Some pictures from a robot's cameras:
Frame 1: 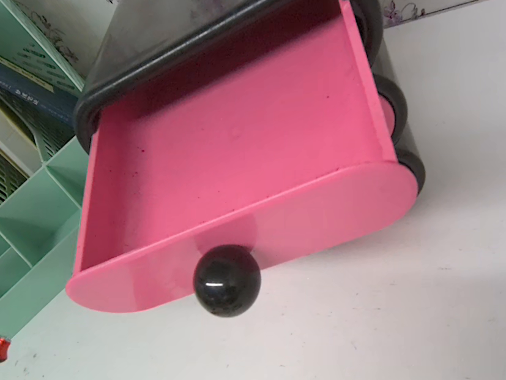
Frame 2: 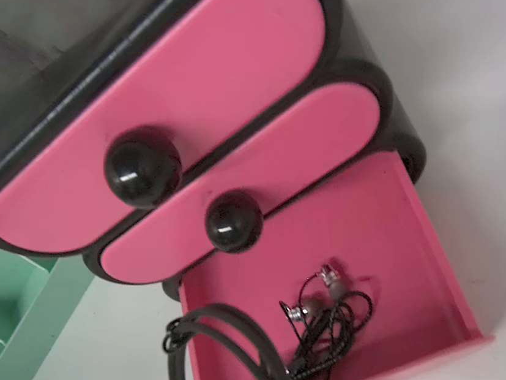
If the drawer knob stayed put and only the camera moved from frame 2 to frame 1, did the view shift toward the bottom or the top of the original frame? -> The top.
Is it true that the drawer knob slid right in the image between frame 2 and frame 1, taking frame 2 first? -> Yes.
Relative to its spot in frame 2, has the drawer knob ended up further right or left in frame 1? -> Right.
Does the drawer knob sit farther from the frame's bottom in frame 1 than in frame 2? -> No.
